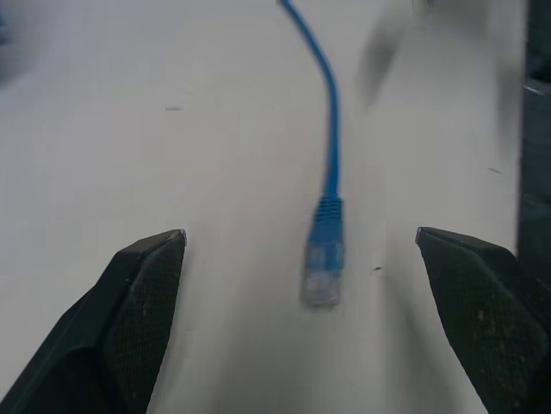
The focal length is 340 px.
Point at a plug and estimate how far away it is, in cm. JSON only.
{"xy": [324, 260], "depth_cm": 12.2}
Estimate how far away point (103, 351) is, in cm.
5.7
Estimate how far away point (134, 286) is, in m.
0.068
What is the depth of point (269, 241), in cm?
13.0
